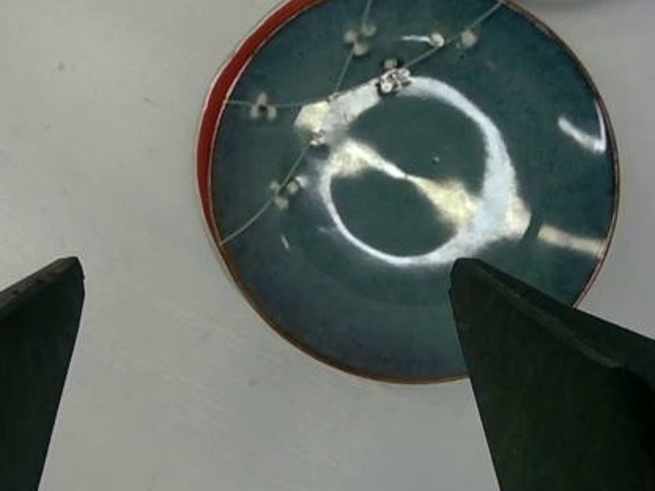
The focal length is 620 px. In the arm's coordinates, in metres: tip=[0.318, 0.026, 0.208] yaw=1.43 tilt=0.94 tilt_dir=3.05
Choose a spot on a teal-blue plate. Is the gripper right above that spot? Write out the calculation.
Teal-blue plate: at (402, 126)
Going straight down, the gripper lands at: (289, 256)
Offset right in the picture ≈ 0.064 m
Offset up in the picture ≈ 0.071 m
Picture right, in the arm's axes = (cos(yaw), sin(yaw)) = (cos(1.43), sin(1.43)) = (0.140, 0.990)
Picture up, in the arm's axes = (-sin(yaw), cos(yaw)) = (-0.990, 0.140)
Move = offset right · picture right + offset up · picture up = 0.064 · (0.140, 0.990) + 0.071 · (-0.990, 0.140) = (-0.061, 0.073) m
New position = tip + move = (0.318, 0.026) + (-0.061, 0.073) = (0.257, 0.099) m
Length of the move = √((-0.061)² + 0.073²) = 0.095 m
Lined up (within 0.02 m)? 0.095 ≥ 0.02, so no
